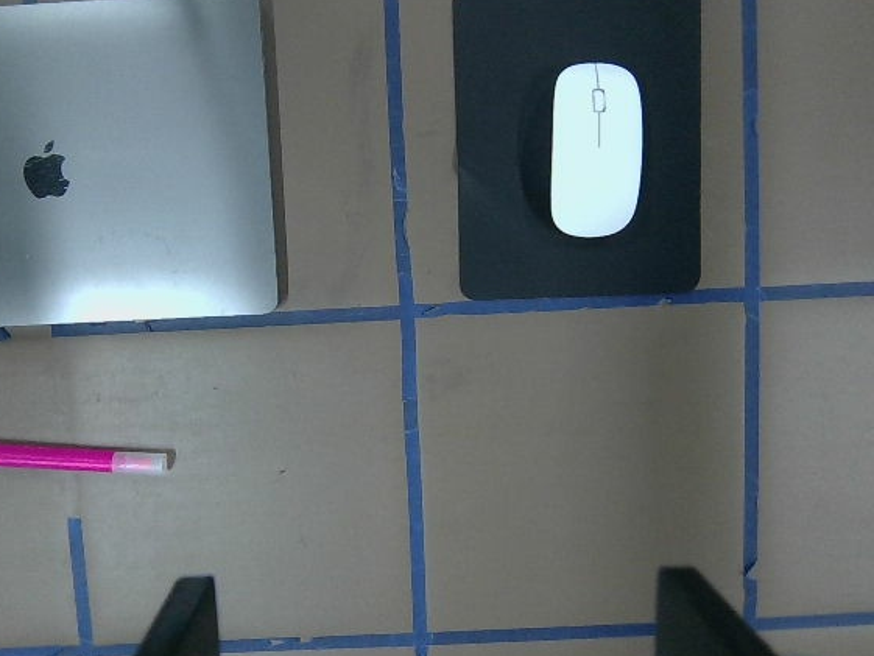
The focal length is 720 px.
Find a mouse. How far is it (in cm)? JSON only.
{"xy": [595, 100], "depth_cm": 46.7}
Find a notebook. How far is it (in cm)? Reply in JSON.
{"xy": [75, 172], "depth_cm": 49.4}
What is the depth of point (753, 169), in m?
0.49
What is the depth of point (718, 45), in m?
0.48
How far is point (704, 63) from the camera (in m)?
0.48
